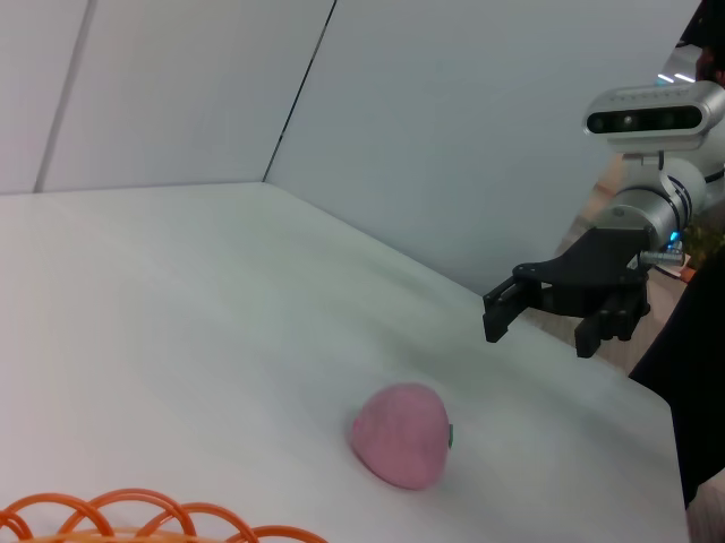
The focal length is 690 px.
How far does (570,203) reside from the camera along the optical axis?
0.797 metres

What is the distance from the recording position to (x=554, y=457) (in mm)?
520

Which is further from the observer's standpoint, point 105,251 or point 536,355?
point 536,355

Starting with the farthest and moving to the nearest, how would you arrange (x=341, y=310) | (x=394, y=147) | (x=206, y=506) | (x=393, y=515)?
(x=394, y=147) → (x=341, y=310) → (x=393, y=515) → (x=206, y=506)

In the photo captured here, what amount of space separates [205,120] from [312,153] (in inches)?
7.37

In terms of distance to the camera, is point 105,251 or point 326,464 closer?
point 326,464

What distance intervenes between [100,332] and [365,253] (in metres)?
0.415

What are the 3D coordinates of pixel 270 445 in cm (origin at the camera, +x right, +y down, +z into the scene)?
(-4.7, 9.5, 38.6)

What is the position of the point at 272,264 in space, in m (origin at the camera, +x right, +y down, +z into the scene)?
(-0.076, -0.010, 0.638)

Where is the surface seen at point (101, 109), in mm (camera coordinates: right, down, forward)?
(-211, -138, 581)

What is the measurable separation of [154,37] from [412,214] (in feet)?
1.248

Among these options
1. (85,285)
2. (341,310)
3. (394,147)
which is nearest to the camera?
(85,285)

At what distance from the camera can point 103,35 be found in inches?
21.33

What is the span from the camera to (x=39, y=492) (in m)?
0.290

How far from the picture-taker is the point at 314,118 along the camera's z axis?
86.4 cm

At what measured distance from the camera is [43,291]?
43.3cm

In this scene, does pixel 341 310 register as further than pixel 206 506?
Yes

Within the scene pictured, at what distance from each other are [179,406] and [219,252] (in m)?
0.247

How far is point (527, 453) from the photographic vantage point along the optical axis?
0.508 metres

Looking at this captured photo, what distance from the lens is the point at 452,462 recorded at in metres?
0.451

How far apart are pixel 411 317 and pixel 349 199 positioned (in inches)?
10.22

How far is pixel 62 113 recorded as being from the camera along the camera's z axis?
1.793ft

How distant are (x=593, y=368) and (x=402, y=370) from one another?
30.9 cm
